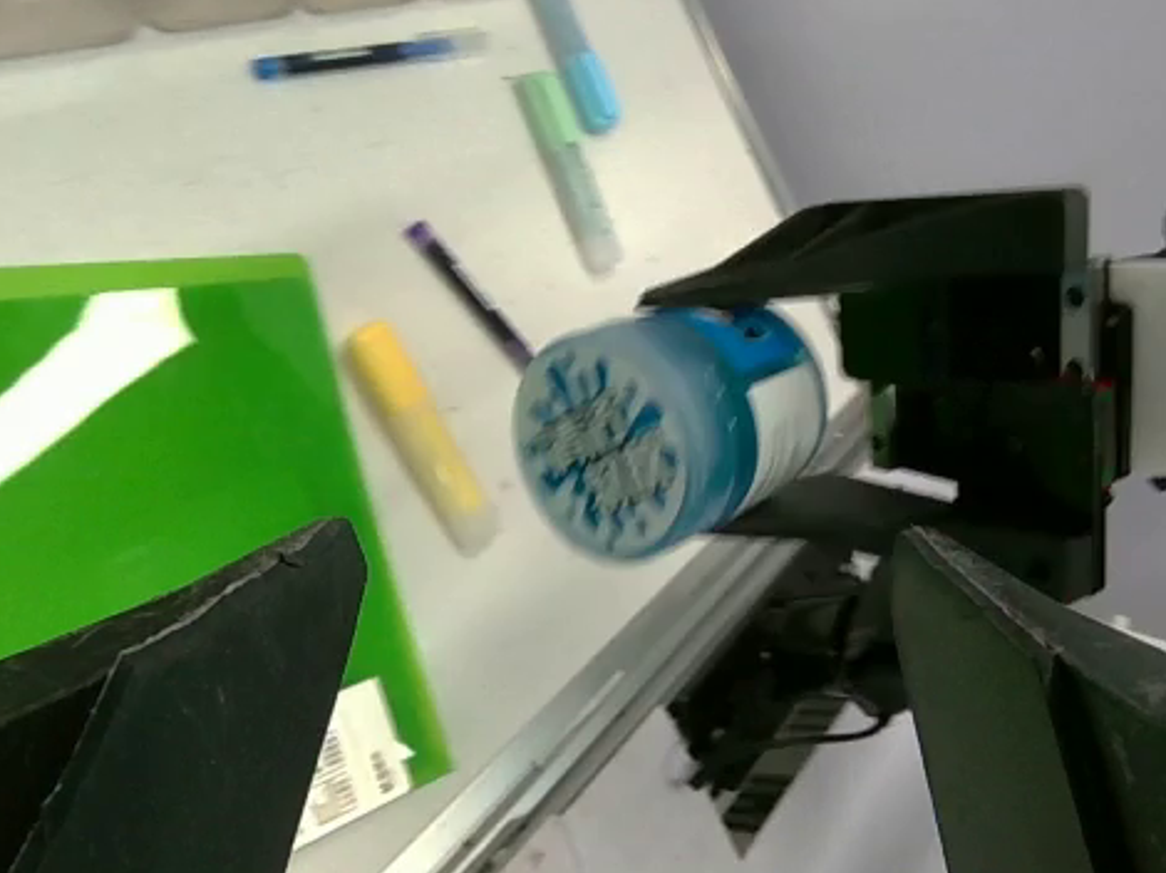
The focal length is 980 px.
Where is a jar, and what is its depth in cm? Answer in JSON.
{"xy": [663, 430], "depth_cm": 24.4}
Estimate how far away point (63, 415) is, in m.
0.367
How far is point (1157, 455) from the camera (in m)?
0.253
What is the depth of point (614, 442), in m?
0.255
